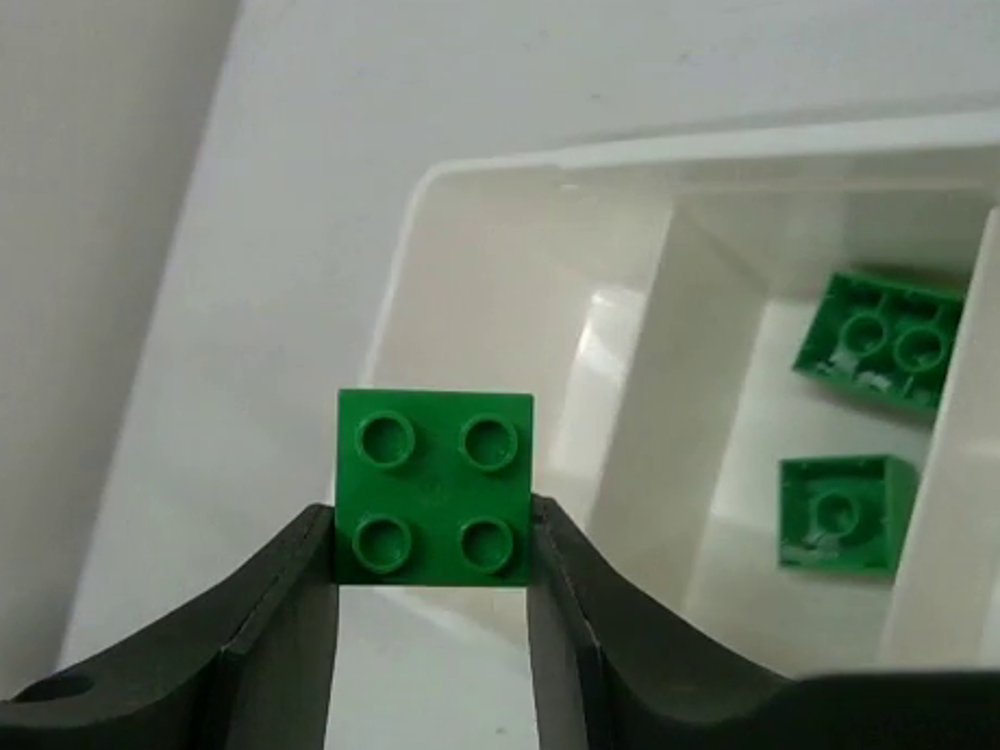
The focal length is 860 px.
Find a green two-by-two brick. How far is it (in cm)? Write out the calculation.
Pixel: (433, 470)
Opposite edges: (430, 585), (436, 391)
Size in pixels = √((436 - 430)² + (585 - 391)²) = 194 px
True size ≈ 3.1 cm
Distance = focal length × true size / size in pixels = 860 × 3.1 / 194 = 13.7 cm
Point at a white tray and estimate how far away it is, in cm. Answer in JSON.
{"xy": [505, 296], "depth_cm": 32.2}
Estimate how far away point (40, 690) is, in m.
0.074
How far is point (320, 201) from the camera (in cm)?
53.0
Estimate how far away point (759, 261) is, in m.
0.267
